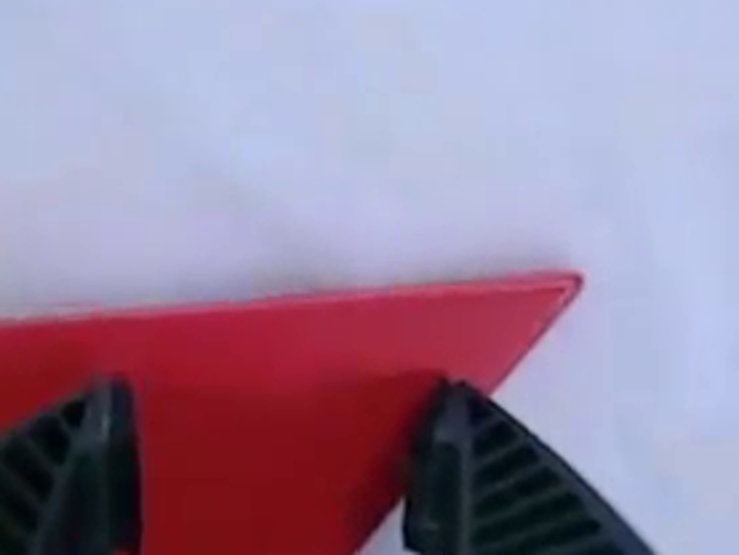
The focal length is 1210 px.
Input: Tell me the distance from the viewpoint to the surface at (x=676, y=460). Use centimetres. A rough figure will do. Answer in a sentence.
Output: It's about 16 centimeters away.
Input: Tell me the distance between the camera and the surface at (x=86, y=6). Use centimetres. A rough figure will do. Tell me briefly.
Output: 15 centimeters.
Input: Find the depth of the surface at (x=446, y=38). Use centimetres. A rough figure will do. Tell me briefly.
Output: Looks like 15 centimeters.
